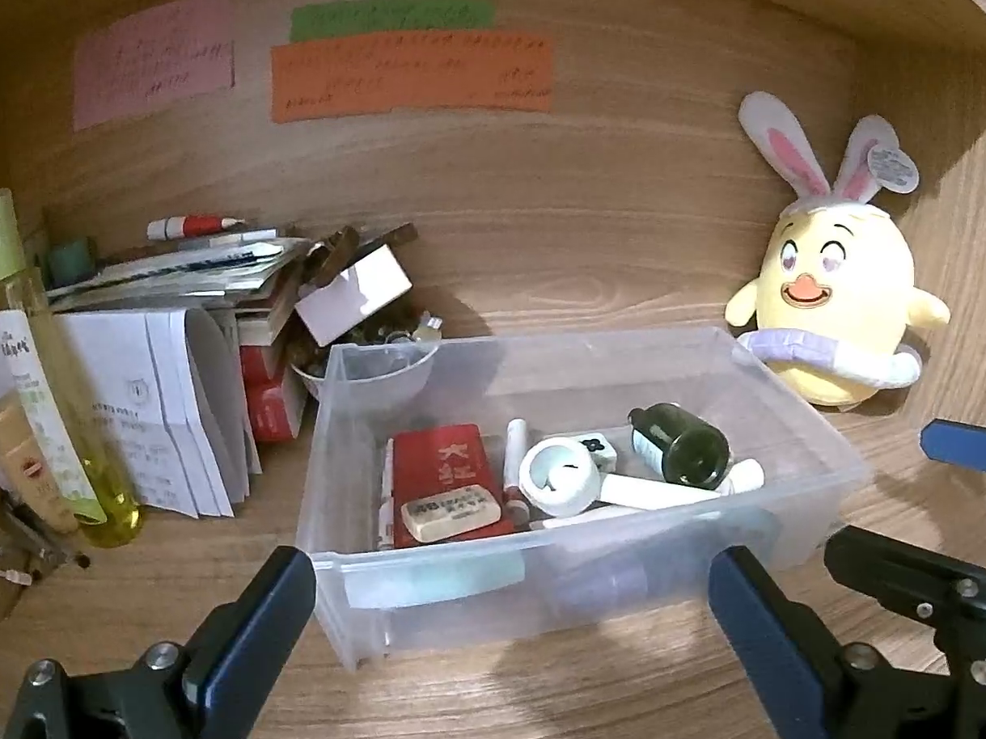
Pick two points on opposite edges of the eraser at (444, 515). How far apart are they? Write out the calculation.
Real size ≈ 4.2 cm
Endpoints: (405, 526), (497, 502)
Size in the image = √((497 − 405)² + (526 − 502)²) = 95 px
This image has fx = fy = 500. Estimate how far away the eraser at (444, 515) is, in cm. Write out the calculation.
Depth = focal length × real size / size in the image = 500 × 4.2 / 95 = 22.1 cm
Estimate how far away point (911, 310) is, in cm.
28.5
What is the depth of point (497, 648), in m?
0.20
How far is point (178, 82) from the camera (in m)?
0.24
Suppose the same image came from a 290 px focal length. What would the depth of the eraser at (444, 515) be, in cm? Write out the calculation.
Depth = focal length × real size / size in the image = 290 × 4.2 / 95 = 12.8 cm
